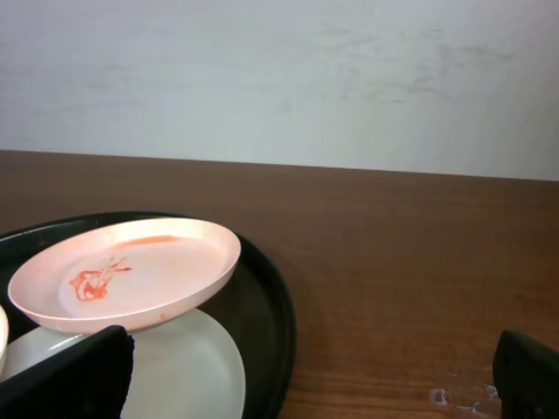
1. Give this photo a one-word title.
Dishes
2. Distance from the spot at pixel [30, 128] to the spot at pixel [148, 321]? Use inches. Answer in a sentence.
A string stretched from the spot at pixel [148, 321] to the spot at pixel [30, 128] would measure 22.0in.
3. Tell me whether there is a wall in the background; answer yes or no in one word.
Yes
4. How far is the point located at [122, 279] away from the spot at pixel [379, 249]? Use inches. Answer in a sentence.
The spot at pixel [379, 249] lies at a distance from the point located at [122, 279] of about 10.4in.
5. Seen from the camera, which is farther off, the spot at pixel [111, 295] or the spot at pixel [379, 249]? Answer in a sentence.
Comparing the spot at pixel [379, 249] and the spot at pixel [111, 295], the more distant object is the spot at pixel [379, 249].
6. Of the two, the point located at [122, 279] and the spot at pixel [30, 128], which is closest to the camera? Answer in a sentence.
The point located at [122, 279] and the spot at pixel [30, 128] differ in depth, and the closer of them is the point located at [122, 279].
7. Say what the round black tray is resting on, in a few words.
a brown wooden table
